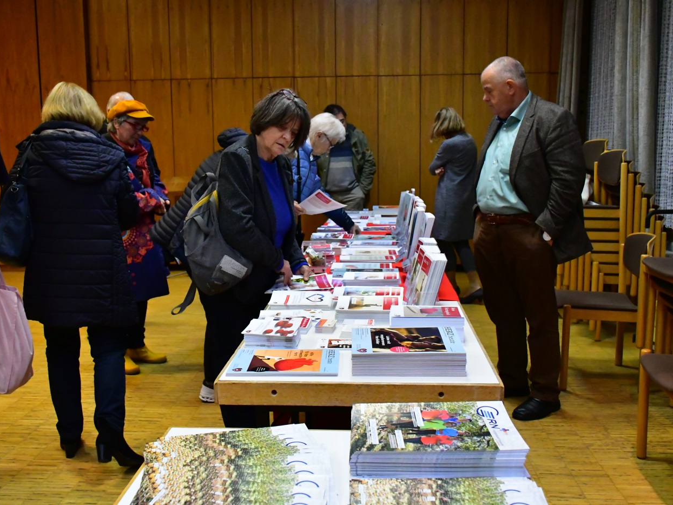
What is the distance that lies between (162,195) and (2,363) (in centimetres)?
145

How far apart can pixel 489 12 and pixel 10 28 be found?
17.1 ft

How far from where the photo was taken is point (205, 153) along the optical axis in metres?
7.40

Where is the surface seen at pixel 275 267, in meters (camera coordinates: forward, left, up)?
(2.45, 0.23, -0.06)

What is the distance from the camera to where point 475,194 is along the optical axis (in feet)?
11.1

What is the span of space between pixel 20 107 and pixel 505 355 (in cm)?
627

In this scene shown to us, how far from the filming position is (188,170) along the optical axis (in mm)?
7467

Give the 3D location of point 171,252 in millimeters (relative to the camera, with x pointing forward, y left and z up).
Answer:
(2944, 743, 0)

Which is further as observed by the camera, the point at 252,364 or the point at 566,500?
the point at 566,500

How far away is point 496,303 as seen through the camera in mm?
3392

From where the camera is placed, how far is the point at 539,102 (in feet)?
9.84

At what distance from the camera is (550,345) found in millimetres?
3168

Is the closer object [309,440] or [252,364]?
[309,440]

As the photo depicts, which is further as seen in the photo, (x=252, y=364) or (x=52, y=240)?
(x=52, y=240)

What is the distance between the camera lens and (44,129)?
2.47 meters

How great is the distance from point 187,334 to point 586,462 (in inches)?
116

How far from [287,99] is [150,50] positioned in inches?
222

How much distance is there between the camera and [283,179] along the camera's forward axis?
257 centimetres

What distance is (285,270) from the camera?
255 cm

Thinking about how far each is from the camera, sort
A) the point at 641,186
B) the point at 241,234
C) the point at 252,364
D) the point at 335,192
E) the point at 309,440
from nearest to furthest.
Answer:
1. the point at 309,440
2. the point at 252,364
3. the point at 241,234
4. the point at 641,186
5. the point at 335,192

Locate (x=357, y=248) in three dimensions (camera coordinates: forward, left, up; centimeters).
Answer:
(340, -11, 2)

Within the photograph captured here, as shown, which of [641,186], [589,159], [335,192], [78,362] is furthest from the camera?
[335,192]

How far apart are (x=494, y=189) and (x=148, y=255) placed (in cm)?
183
